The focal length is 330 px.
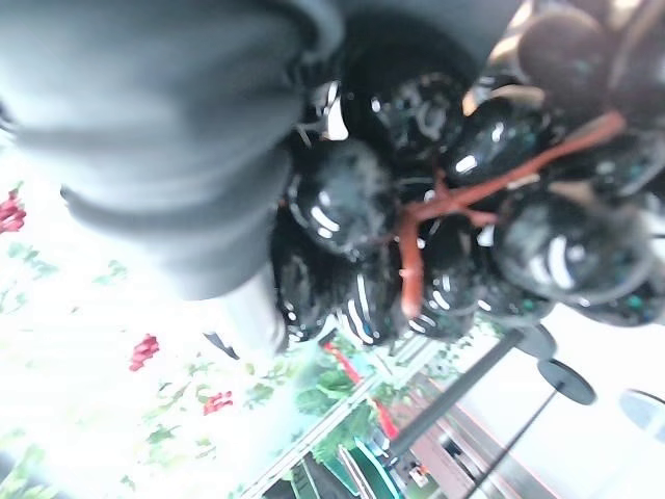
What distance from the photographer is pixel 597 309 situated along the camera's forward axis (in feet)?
0.274

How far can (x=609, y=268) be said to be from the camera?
0.066 m

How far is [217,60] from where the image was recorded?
49 millimetres

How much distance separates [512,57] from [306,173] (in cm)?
7.8

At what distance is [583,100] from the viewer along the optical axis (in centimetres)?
9.3

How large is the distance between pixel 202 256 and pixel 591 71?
114mm

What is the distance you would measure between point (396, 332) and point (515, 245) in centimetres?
3.8

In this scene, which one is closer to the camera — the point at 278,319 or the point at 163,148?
the point at 163,148

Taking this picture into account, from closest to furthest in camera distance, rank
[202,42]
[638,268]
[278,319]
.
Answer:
[202,42]
[638,268]
[278,319]

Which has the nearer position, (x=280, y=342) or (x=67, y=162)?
(x=67, y=162)

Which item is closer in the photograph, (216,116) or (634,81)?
(216,116)

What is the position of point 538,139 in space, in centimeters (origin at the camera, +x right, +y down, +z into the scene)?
(5.1, -2.9, 7.6)

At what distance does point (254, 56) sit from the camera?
5.2 centimetres

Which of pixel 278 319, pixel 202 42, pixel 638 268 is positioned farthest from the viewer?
pixel 278 319

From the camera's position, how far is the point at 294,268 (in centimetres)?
9.1

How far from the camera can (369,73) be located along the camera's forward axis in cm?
7.3

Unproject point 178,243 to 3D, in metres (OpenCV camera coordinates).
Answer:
(-0.028, -0.004, 0.067)

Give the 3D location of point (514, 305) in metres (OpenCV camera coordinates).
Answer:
(0.052, 0.010, 0.087)

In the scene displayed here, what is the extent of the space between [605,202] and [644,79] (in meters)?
0.046

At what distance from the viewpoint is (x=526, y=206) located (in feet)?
0.244

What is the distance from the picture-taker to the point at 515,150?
0.076 m

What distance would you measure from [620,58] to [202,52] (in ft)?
0.349
